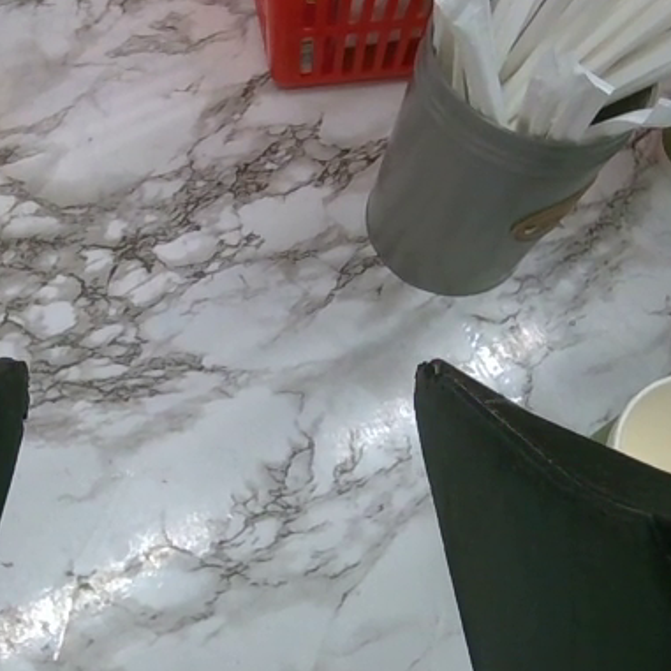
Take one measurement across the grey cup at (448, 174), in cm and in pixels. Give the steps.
True span ≈ 9.6 cm
Endpoints: (389, 145), (554, 228)
Apparent span = √((554 − 389)² + (228 − 145)²) = 185 px
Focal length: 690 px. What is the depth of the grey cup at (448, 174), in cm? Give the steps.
Distance = focal length × true span ÷ apparent span = 690 × 9.6 ÷ 185 = 35.8 cm
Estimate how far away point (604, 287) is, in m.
0.436
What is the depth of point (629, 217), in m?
0.458
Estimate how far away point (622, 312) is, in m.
0.429
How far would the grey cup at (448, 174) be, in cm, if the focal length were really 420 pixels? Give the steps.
Distance = focal length × true span ÷ apparent span = 420 × 9.6 ÷ 185 = 21.8 cm
